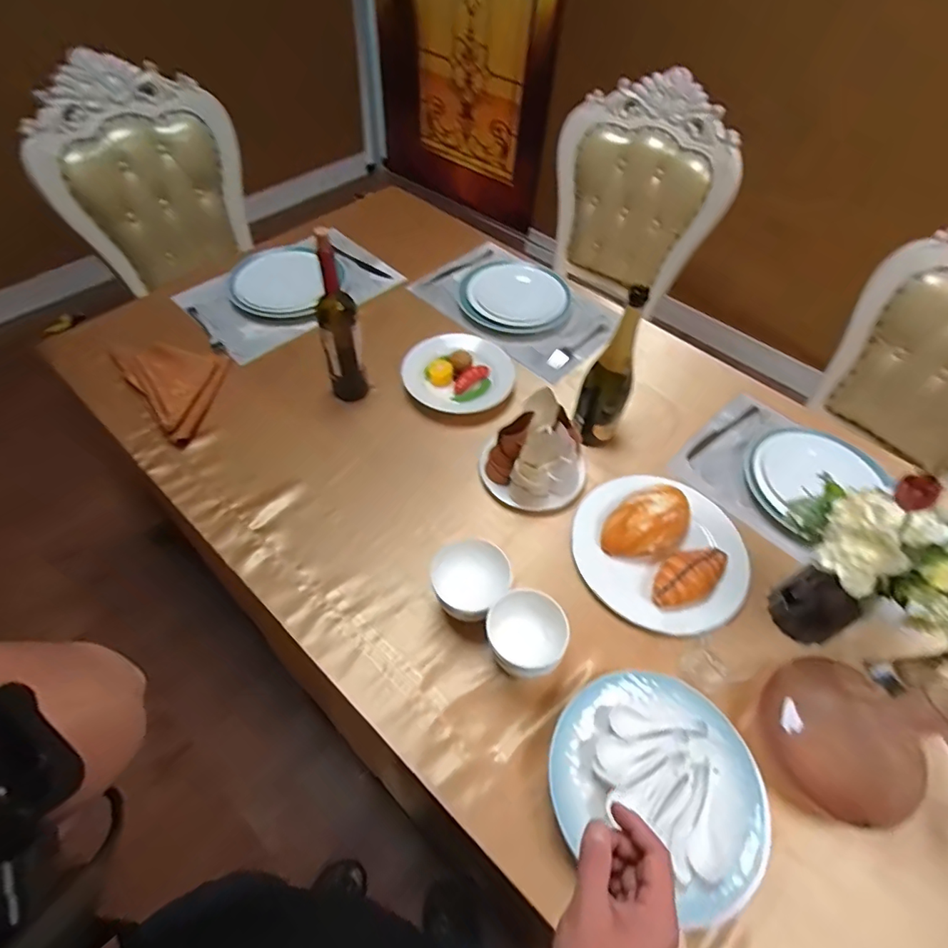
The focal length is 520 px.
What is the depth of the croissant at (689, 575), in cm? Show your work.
Endpoints: (654, 577), (722, 577)
Real span ~ 10.6 cm
Span in pixels = 722 - 654 = 68 px
Depth = focal length * real span / span in pixels = 520 * 10.6 / 68 = 81.1 cm
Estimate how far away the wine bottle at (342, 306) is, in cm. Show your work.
Endpoints: (323, 228), (350, 403)
Real span ~ 32.5 cm
Span in pixels = sqrt((350 - 323)**2 + (403 - 228)**2) = 177 px
Depth = focal length * real span / span in pixels = 520 * 32.5 / 177 = 95.5 cm
